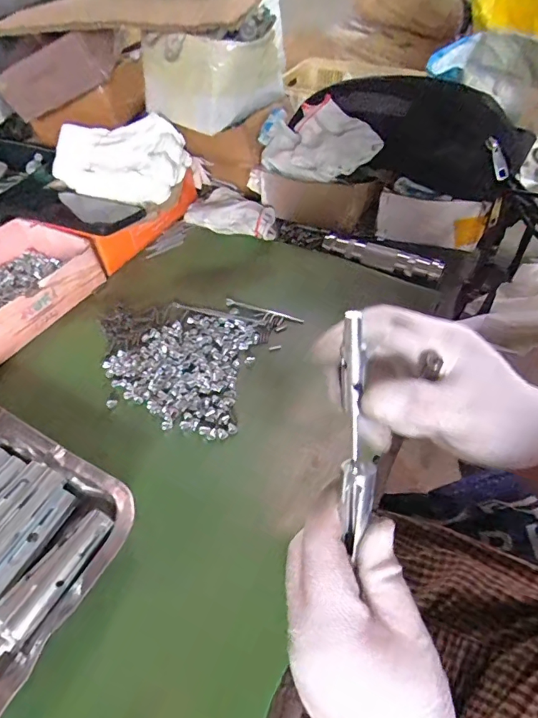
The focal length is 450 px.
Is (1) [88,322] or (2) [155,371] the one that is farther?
(1) [88,322]

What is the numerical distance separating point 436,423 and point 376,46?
1774 mm

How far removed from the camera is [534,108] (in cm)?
81.8

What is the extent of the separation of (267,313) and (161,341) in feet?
0.37

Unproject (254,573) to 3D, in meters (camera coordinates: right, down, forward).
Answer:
(-0.011, 0.165, 0.347)

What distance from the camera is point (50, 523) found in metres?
0.33

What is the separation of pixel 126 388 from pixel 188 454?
9.2 centimetres

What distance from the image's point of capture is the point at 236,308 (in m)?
0.48

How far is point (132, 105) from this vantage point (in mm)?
575

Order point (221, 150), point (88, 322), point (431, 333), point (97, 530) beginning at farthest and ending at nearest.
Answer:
point (221, 150) → point (88, 322) → point (97, 530) → point (431, 333)

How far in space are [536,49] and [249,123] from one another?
51.5 cm

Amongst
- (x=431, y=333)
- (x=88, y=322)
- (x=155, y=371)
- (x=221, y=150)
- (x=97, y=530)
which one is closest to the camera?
(x=431, y=333)

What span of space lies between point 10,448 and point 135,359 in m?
0.13

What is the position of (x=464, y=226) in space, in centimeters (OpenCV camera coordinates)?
(22.3, -15.2, 51.5)

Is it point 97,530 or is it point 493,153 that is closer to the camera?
point 97,530

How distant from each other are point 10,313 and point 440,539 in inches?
18.87

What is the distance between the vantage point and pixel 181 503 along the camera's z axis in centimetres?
36.6

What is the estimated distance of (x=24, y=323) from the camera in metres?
0.45

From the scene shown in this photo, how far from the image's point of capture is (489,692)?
34.3 cm

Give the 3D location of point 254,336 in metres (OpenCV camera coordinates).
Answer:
(-0.015, -0.022, 0.455)

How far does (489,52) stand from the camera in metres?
0.75

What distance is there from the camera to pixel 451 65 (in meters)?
0.80

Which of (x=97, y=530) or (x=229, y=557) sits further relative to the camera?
(x=229, y=557)
